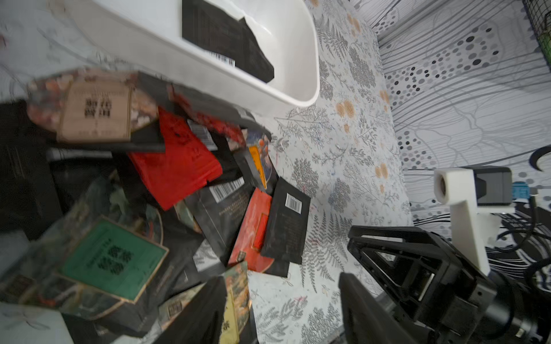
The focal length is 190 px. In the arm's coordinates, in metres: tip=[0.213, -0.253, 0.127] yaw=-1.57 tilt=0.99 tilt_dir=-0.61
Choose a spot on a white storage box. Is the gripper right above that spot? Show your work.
White storage box: at (135, 27)
Going straight down, the gripper lands at: (195, 259)
Error right in the picture ~ -0.078 m
Error up in the picture ~ 0.147 m
Picture right, in the arm's axes = (cos(yaw), sin(yaw)) = (cos(-1.57), sin(-1.57)) = (0.001, -1.000)
Picture up, in the arm's axes = (-sin(yaw), cos(yaw)) = (1.000, 0.001)
Move = error right * picture right + error up * picture up = -0.078 * (0.001, -1.000) + 0.147 * (1.000, 0.001) = (0.147, 0.078) m
New position = tip + move = (0.213, -0.253) + (0.147, 0.078) = (0.360, -0.175) m
Distance to move = sqrt(0.147**2 + 0.078**2) = 0.166 m
Lined up (within 0.02 m)? 0.166 >= 0.02, so no
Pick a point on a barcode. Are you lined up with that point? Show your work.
Barcode: at (222, 190)
Going straight down, the gripper lands at: (195, 259)
Error right in the picture ~ 0.011 m
Error up in the picture ~ 0.060 m
Picture right, in the arm's axes = (cos(yaw), sin(yaw)) = (cos(-1.57), sin(-1.57)) = (0.001, -1.000)
Picture up, in the arm's axes = (-sin(yaw), cos(yaw)) = (1.000, 0.001)
Move = error right * picture right + error up * picture up = 0.011 * (0.001, -1.000) + 0.060 * (1.000, 0.001) = (0.060, -0.011) m
New position = tip + move = (0.213, -0.253) + (0.060, -0.011) = (0.273, -0.264) m
Distance to move = sqrt(0.060**2 + (-0.011)**2) = 0.061 m
Lined up (within 0.02 m)? 0.061 >= 0.02, so no
